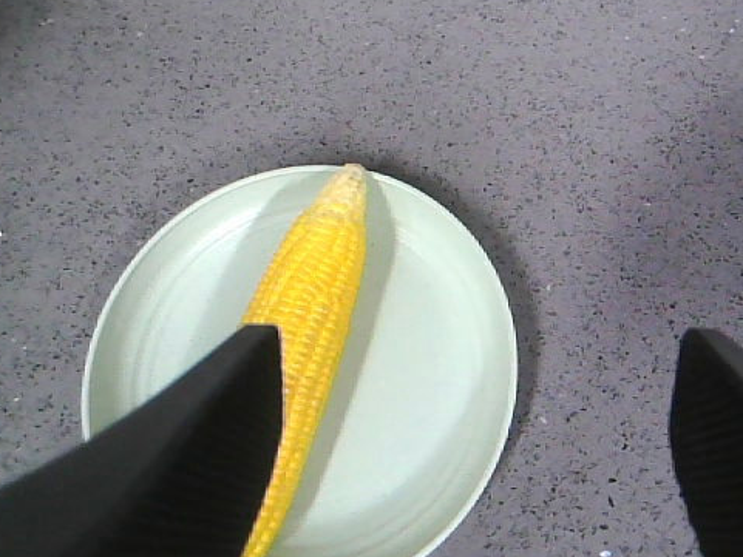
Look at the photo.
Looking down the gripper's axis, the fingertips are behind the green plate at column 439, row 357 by 211 mm.
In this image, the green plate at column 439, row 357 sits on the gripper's left.
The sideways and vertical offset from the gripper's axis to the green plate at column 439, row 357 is 19 mm to the left and 133 mm down.
